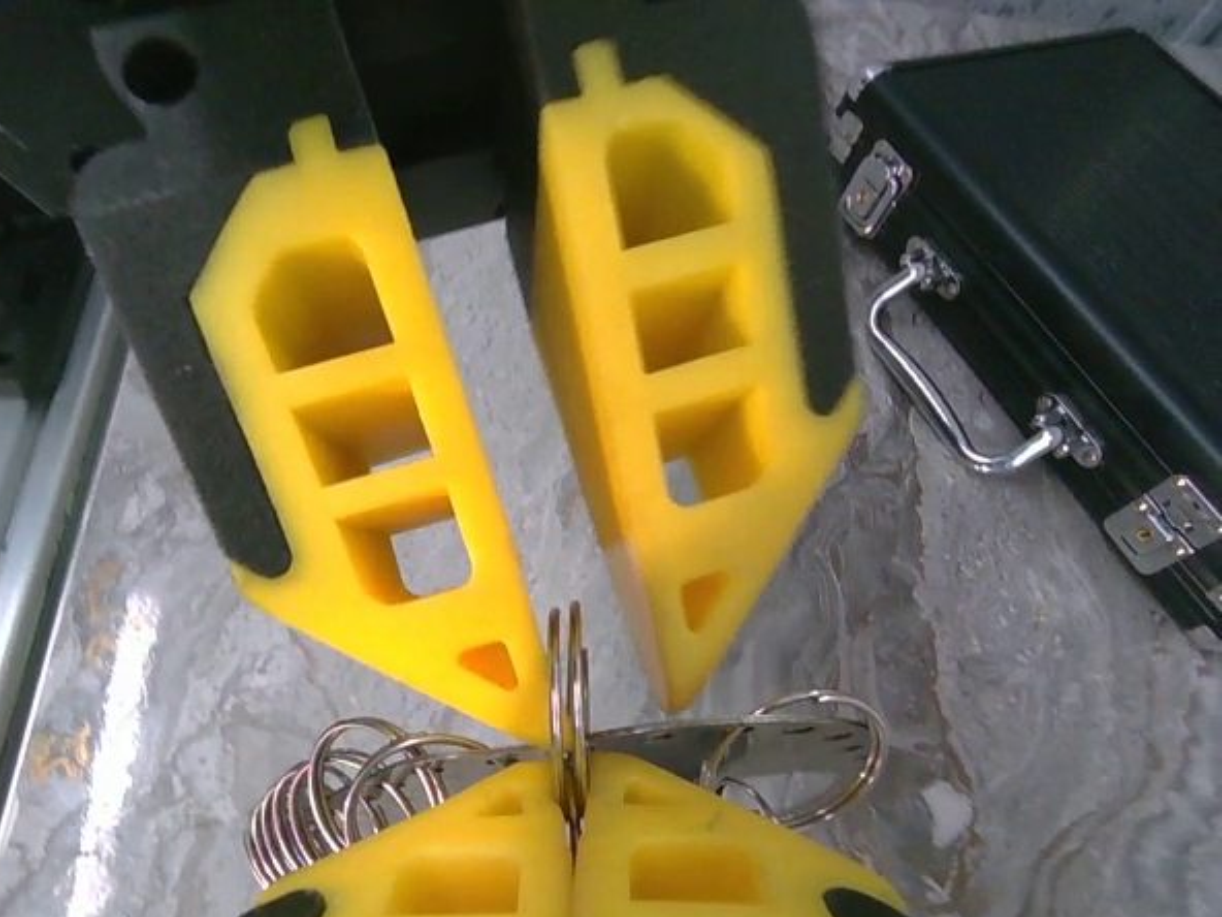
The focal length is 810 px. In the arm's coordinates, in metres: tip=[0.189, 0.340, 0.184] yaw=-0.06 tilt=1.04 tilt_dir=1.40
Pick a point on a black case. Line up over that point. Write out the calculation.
Black case: pixel (1053, 166)
Spot straight below the gripper: (573, 801)
Offset right in the image ≈ 0.243 m
Offset up in the image ≈ 0.300 m
Image right, in the arm's axes = (cos(yaw), sin(yaw)) = (cos(-0.06), sin(-0.06)) = (0.998, -0.060)
Image up, in the arm's axes = (-sin(yaw), cos(yaw)) = (0.060, 0.998)
Move = offset right × image right + offset up × image up = 0.243 × (0.998, -0.060) + 0.300 × (0.060, 0.998) = (0.261, 0.285) m
Goal = tip + move = (0.189, 0.340) + (0.261, 0.285) = (0.450, 0.625) m
Distance to move = √(0.261² + 0.285²) = 0.386 m
Lined up already (within 0.02 m)? 0.386 ≥ 0.02, so no
